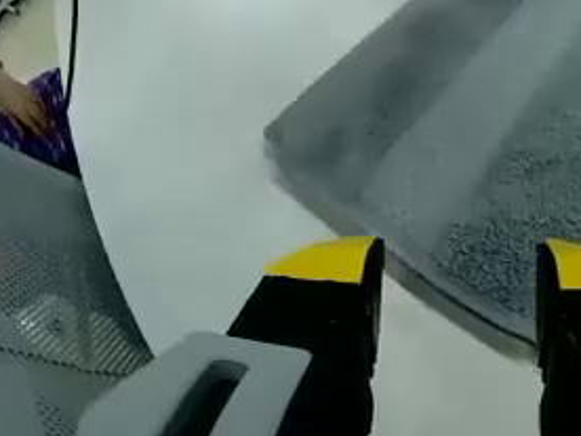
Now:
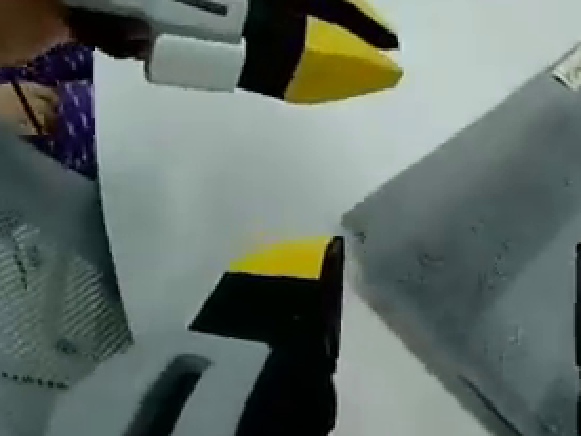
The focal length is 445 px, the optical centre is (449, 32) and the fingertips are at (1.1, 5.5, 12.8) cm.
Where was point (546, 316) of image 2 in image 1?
[431, 172]
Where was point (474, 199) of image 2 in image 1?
[364, 94]
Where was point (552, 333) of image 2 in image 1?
[440, 188]
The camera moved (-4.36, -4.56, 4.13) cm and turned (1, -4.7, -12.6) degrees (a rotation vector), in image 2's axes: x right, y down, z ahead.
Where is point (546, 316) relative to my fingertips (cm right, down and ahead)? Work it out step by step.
Same point in image 1: (431, 172)
Lens distortion: too large to triangulate
Estimated depth: about 14.0 cm
Right of the camera: about 3.6 cm
Down from the camera: about 10.7 cm
Offset = (right, down, depth) - fingertips = (3.6, 10.7, 14.0) - (1.1, 5.5, 12.8) = (2.5, 5.2, 1.2) cm
Would closing now pinch that exact spot? no
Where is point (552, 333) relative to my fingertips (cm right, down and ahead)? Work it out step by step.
Same point in image 1: (440, 188)
Lens distortion: too large to triangulate
Estimated depth: about 13.4 cm
Right of the camera: about 3.8 cm
Down from the camera: about 11.1 cm
Offset = (right, down, depth) - fingertips = (3.8, 11.1, 13.4) - (1.1, 5.5, 12.8) = (2.7, 5.6, 0.6) cm
Would closing now pinch that exact spot? no
